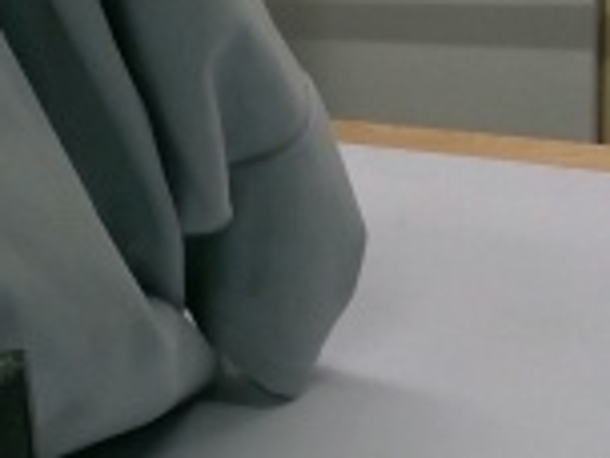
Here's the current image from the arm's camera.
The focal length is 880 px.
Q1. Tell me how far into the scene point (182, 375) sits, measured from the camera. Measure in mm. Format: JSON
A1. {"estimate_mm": 289}

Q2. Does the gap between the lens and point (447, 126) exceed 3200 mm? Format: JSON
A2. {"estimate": false}

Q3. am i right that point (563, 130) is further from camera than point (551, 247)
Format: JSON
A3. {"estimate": true}

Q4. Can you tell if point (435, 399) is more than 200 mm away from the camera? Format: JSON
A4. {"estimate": true}

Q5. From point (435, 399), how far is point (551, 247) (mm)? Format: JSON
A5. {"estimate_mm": 129}

